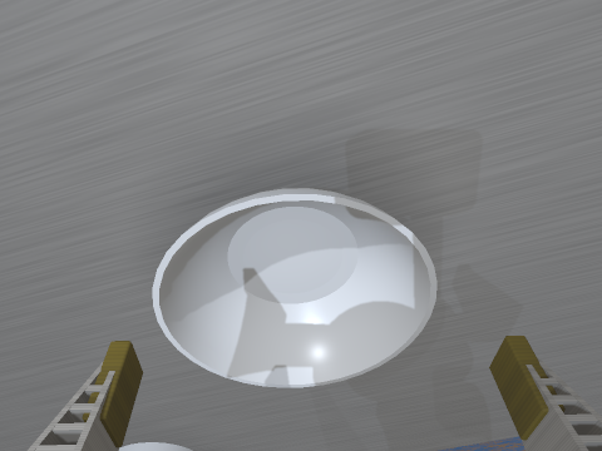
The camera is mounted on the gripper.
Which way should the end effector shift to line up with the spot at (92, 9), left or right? left
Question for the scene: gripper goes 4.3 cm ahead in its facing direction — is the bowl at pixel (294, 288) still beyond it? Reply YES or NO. YES
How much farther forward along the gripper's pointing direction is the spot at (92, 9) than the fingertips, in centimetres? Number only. 9.7
